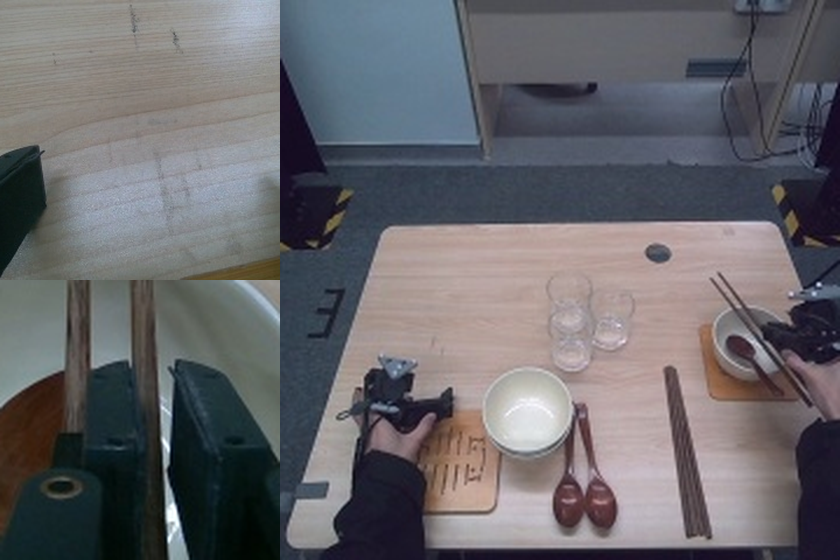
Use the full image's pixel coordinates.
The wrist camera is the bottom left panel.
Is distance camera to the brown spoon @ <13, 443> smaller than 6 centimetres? no
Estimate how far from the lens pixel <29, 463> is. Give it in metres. approximately 0.144 metres
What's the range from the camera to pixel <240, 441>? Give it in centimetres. approximately 7.7 centimetres
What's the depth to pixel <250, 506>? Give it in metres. approximately 0.076 metres
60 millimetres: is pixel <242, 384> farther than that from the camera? yes
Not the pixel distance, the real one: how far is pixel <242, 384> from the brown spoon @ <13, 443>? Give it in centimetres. approximately 6.7 centimetres
